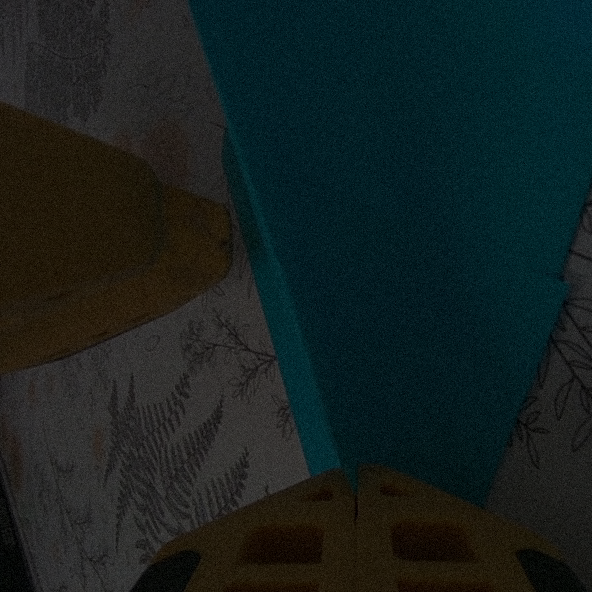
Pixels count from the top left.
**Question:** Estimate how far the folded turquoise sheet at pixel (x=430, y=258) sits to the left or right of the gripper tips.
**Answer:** Around 12 mm to the right.

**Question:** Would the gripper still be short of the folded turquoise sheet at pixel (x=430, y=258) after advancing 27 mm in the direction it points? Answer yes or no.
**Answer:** No

